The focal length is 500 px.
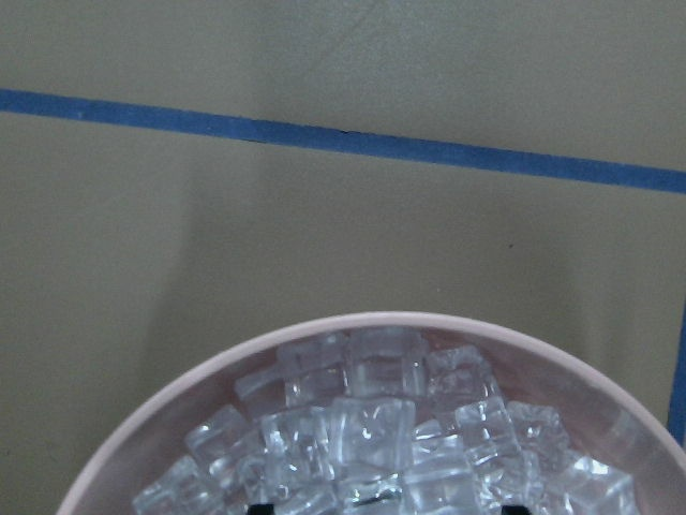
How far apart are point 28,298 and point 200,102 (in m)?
0.120

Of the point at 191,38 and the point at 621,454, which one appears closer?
the point at 621,454

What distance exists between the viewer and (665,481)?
14.4 cm

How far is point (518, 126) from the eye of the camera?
0.225 meters

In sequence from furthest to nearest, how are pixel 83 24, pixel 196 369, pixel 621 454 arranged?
pixel 83 24, pixel 621 454, pixel 196 369

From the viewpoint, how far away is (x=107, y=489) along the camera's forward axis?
0.477ft

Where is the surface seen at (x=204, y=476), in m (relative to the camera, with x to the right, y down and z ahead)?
(-0.052, 0.081, 0.182)

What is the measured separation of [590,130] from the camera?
0.225 meters

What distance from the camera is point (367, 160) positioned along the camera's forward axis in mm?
225

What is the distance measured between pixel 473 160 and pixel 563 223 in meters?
0.051

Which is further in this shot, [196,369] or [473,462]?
[473,462]

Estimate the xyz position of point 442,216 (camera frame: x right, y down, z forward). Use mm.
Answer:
(45, -18, 227)

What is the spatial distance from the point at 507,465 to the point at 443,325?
78mm

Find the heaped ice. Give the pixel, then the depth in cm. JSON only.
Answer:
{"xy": [364, 429], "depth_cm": 16.7}

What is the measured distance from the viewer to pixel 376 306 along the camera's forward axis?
229mm

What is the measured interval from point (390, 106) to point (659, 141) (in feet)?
0.407

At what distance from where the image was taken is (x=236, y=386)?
0.186 metres

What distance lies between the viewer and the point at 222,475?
183 mm
